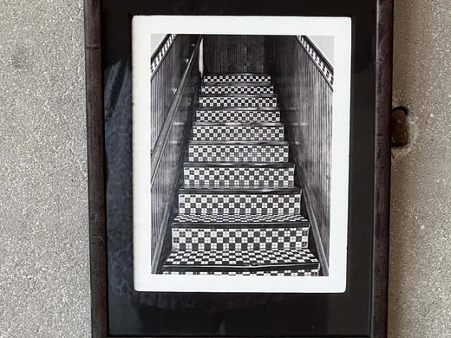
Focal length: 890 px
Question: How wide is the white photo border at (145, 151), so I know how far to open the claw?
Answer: 22.7 centimeters

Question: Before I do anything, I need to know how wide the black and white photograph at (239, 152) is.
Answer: 22.7 centimeters

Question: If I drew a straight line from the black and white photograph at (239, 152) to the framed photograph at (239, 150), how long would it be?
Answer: 0.2 centimeters

